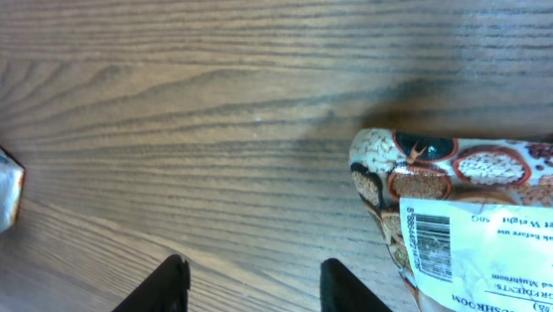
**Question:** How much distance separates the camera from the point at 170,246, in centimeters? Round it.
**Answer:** 22 cm

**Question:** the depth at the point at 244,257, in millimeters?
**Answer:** 201 mm

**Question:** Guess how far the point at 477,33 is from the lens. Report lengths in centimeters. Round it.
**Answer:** 13 cm

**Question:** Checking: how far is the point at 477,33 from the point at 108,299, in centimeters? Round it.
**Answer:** 32 cm

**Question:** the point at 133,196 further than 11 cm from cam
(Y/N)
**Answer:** Y

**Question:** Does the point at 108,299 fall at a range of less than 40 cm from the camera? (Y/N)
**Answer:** Y

